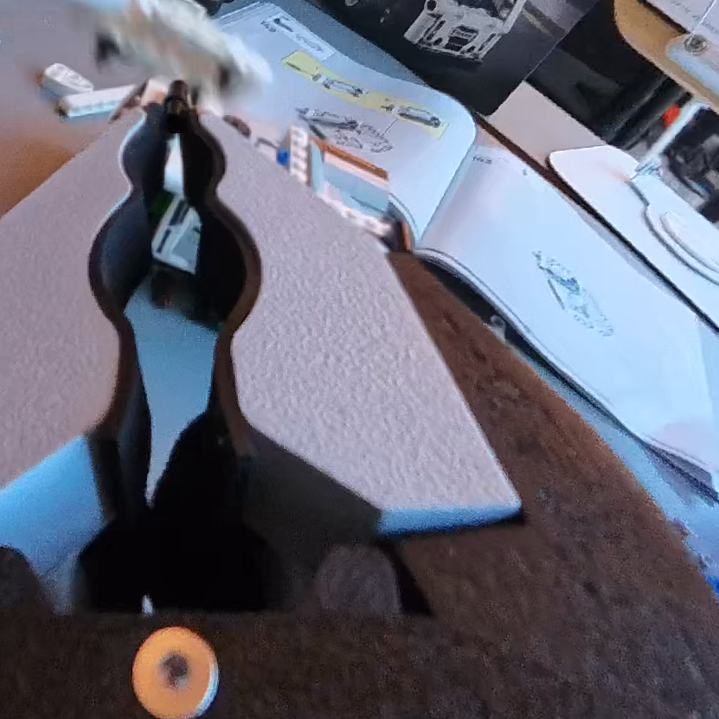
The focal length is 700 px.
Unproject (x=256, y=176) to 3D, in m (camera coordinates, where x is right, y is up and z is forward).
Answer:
(-0.016, 0.029, 0.108)

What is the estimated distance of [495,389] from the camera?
84mm

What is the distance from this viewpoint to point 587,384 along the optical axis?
40.9 cm

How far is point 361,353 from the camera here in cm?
8.5

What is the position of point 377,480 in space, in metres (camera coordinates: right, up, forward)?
(0.001, -0.011, 0.074)

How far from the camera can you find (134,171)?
0.105m

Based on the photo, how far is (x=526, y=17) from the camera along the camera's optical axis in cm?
53.4

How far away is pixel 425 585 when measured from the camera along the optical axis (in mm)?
68

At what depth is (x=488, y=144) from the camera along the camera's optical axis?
55.4 cm

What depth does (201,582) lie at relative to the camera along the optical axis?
0.717 feet

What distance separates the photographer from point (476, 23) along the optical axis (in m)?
0.541
